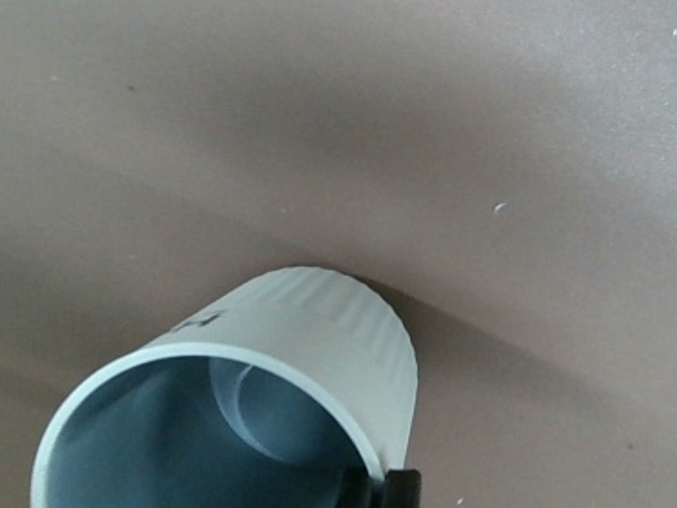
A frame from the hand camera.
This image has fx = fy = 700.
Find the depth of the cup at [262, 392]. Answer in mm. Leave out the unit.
250
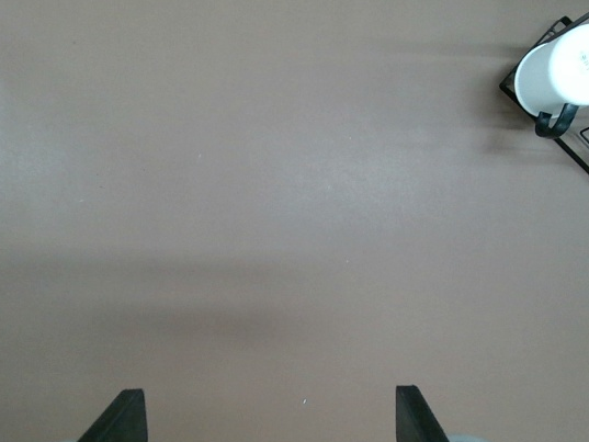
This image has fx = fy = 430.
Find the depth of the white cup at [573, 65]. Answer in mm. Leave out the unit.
469
